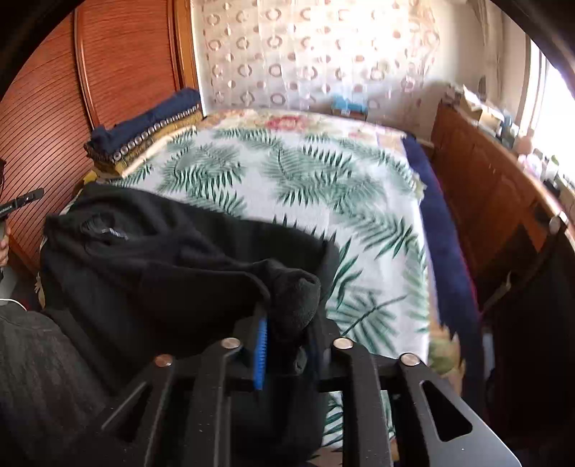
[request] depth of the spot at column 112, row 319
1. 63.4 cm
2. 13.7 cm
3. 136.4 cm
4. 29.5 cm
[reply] 2
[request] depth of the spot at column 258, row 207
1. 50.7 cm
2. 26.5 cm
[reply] 2
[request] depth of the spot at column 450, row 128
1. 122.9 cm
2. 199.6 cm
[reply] 1
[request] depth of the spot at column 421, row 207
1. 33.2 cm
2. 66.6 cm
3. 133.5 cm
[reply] 2
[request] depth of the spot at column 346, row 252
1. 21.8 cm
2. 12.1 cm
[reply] 1
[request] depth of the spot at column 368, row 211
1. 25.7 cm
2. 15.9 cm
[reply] 1
